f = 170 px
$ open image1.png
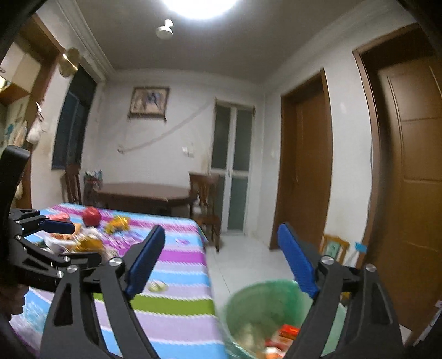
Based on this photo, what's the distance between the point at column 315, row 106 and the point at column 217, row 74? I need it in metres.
1.59 meters
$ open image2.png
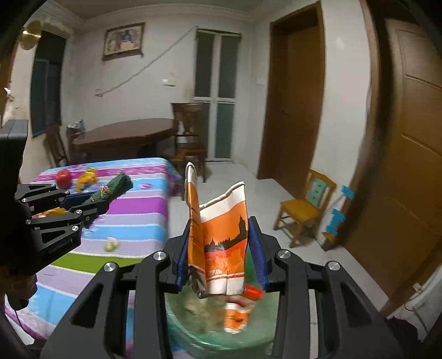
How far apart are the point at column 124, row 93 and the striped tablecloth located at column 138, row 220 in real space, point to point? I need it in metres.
2.19 meters
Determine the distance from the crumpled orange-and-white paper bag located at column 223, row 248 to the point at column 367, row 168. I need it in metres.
1.11 meters
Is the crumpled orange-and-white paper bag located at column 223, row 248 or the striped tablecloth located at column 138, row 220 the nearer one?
the crumpled orange-and-white paper bag
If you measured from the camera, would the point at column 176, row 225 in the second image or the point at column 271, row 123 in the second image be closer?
the point at column 176, row 225 in the second image
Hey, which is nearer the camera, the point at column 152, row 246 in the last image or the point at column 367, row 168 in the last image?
the point at column 152, row 246 in the last image
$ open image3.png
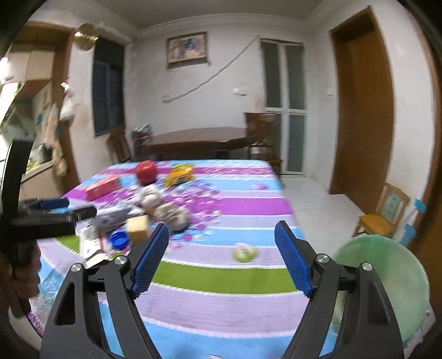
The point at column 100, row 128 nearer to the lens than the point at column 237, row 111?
yes
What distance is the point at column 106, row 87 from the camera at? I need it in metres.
1.50 meters
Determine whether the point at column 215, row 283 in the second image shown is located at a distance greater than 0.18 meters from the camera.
no
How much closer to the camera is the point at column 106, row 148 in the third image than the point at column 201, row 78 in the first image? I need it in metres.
0.67 meters
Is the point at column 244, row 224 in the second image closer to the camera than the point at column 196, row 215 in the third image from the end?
yes
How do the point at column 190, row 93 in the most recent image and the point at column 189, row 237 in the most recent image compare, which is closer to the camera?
the point at column 189, row 237 in the most recent image
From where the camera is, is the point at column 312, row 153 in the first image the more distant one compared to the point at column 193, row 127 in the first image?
no
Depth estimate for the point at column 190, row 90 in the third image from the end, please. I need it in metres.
2.26 meters
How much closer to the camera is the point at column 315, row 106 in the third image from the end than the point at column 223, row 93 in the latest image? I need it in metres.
0.44 meters
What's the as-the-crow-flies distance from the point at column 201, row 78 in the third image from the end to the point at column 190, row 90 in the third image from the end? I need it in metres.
0.28 meters
